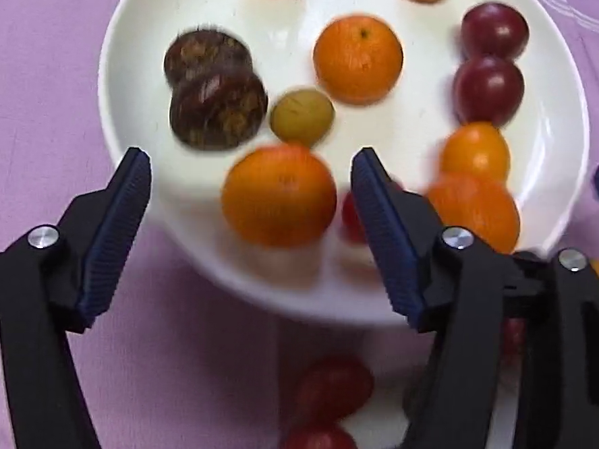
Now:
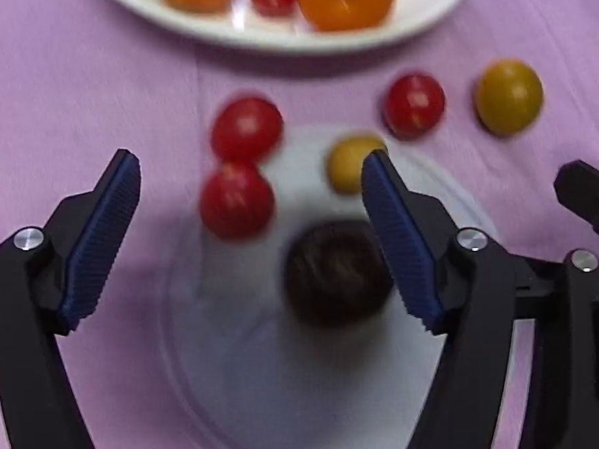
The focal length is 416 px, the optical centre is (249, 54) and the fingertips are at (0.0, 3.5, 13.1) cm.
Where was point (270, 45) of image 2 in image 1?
[365, 322]
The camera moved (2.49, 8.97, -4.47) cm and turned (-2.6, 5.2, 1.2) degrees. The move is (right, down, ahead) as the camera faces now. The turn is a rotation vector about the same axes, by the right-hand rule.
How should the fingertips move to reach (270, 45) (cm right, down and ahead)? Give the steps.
Same point in image 1: (365, 322)
Lens distortion: too large to triangulate
Depth ~ 16.6 cm
Right of the camera = (x - centre x) * depth / focal length = (270 - 249) * 16.6 / 416 = 0.8 cm
Down from the camera = (y - centre y) * depth / focal length = (45 - 54) * 16.6 / 416 = -0.4 cm
From the fingertips = (right, down, depth) - fingertips = (0.8, -0.4, 16.6) - (0.0, 3.5, 13.1) = (0.8, -3.9, 3.5) cm
Between the fingers? no
